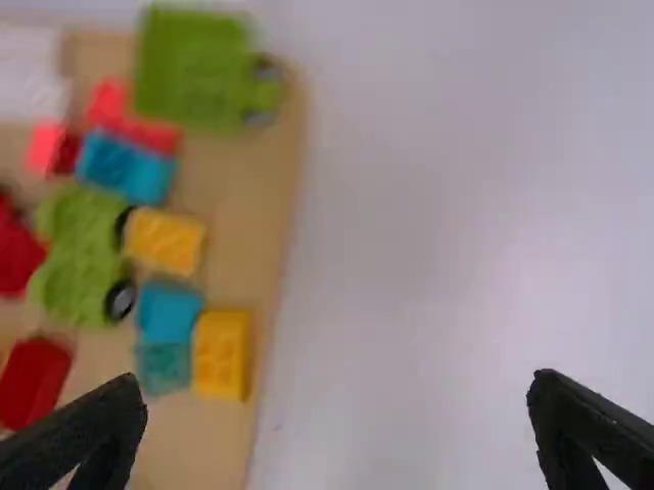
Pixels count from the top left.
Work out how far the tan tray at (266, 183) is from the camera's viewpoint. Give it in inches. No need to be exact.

10 inches

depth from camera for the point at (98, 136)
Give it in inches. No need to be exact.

10 inches

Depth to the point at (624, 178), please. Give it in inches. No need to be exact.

9 inches

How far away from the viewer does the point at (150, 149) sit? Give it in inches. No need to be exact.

10 inches

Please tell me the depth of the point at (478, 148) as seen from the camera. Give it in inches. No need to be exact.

9 inches

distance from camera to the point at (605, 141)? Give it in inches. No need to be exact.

9 inches

